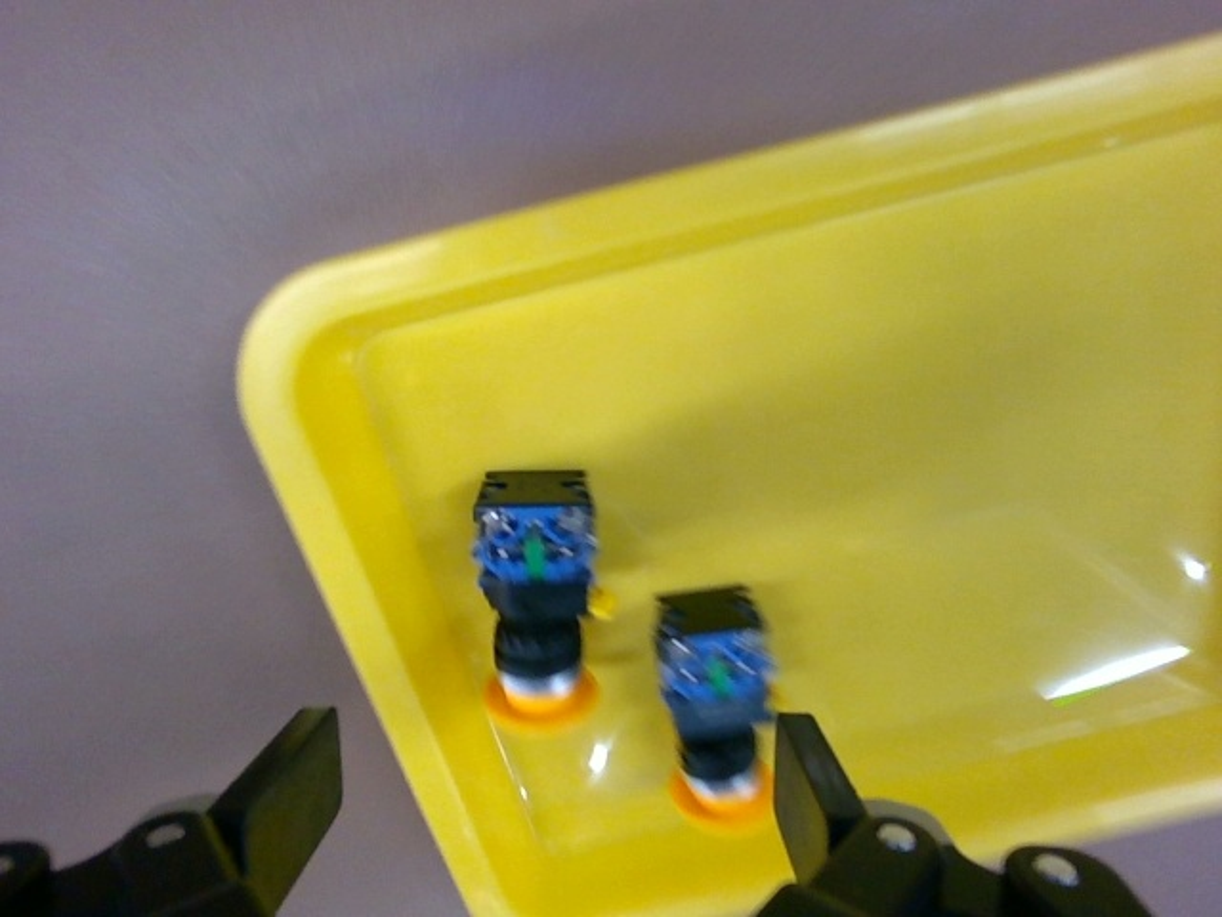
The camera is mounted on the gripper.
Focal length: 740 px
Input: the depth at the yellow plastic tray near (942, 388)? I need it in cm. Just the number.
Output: 23.6
